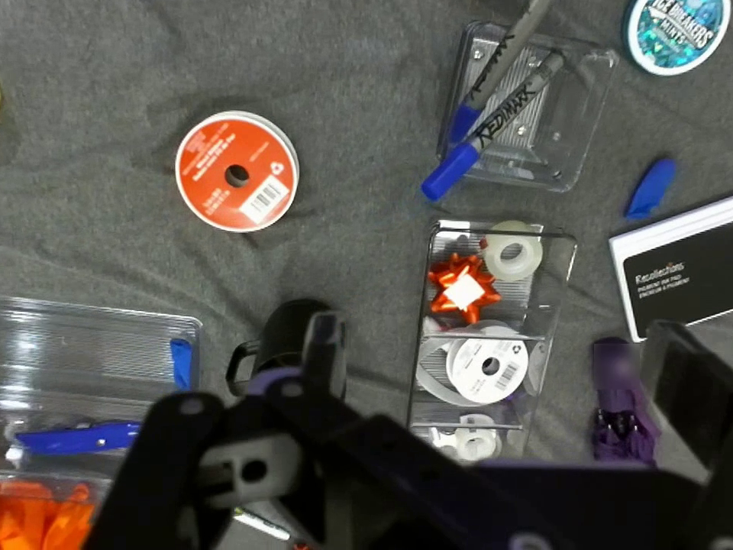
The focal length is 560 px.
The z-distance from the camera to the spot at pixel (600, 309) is 56.9 centimetres.
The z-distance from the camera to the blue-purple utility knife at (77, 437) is 56.6 centimetres.
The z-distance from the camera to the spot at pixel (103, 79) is 46.5 centimetres.
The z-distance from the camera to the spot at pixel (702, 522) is 7.1 centimetres.
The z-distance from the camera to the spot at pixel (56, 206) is 51.6 centimetres.
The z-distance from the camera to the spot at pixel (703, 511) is 7.3 centimetres.
